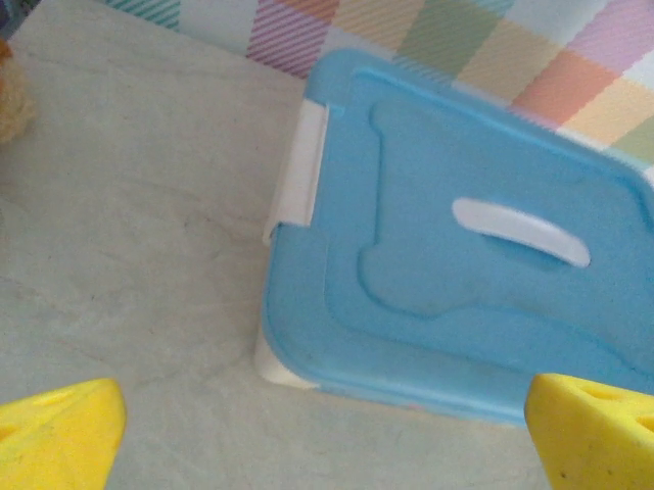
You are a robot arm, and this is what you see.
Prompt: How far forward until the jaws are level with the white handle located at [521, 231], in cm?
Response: About 17.9 cm, forward only.

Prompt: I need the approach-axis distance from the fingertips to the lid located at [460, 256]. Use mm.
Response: Something like 148 mm.

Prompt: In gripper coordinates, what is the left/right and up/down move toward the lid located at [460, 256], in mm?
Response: The alignment correction needed for the lid located at [460, 256] in gripper coordinates is 84 mm to the right and 40 mm down.

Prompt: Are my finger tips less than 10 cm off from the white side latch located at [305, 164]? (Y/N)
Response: N

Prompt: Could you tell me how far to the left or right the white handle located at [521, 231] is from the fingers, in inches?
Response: From here, 5.3 in to the right.

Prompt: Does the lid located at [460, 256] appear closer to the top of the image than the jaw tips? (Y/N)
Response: Y.

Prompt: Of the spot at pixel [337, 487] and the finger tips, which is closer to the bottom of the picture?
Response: The spot at pixel [337, 487] is nearer the bottom of the picture than the finger tips.

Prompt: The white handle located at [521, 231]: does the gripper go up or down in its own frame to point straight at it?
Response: To aim directly at the white handle located at [521, 231], the end effector must shift, in its own frame, down.

